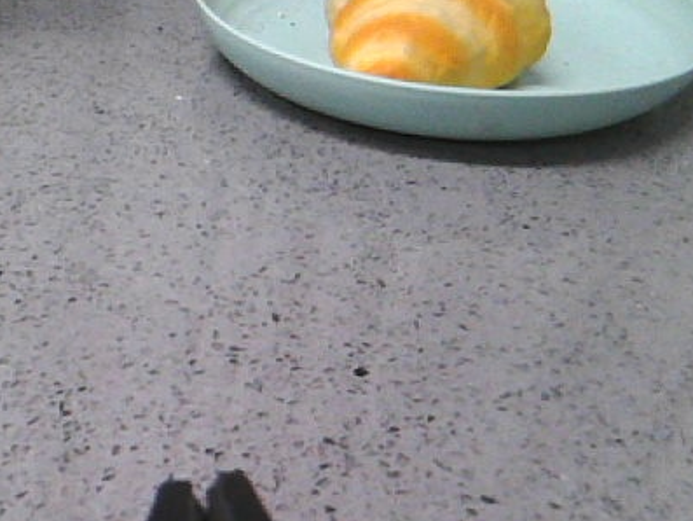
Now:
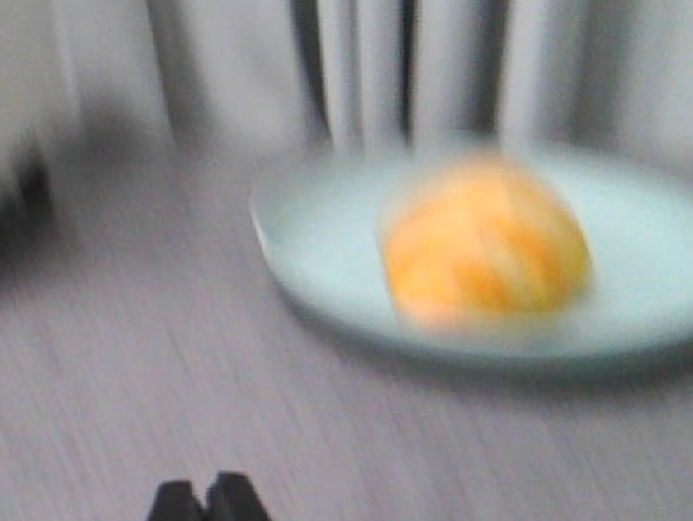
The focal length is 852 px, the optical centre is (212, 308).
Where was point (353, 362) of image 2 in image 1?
[289, 131]
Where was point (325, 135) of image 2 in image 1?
out of view
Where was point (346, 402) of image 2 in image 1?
[278, 169]
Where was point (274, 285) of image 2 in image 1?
[210, 52]
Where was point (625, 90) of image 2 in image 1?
out of view
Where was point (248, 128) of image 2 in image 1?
out of view
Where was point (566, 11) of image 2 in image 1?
out of view
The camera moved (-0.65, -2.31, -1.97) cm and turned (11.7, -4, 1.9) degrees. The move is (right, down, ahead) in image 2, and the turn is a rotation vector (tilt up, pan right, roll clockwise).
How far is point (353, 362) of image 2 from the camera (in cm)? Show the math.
In image 1: (289, 131)
Lens distortion: small
Corrected for the turn = (289, 131) rotated by (-11.7, 4, -1.9) degrees = (344, 303)
Disparity in y = 303 - 362 = -59 px
Pixels from centre = 303 - 308 = -5 px
Depth = (focal length × move down - pixels from centre × move ahead) / disparity = (852 × (-2.31) - (-5) × (-1.97)) / (-59) = (-1968.12 - 9.85) / (-59) = -1977.97 / (-59) = 33.5 cm
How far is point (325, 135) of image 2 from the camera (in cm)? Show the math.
In image 1: out of view, so can't triangulate
Depth by eye ≈ 62.7 cm
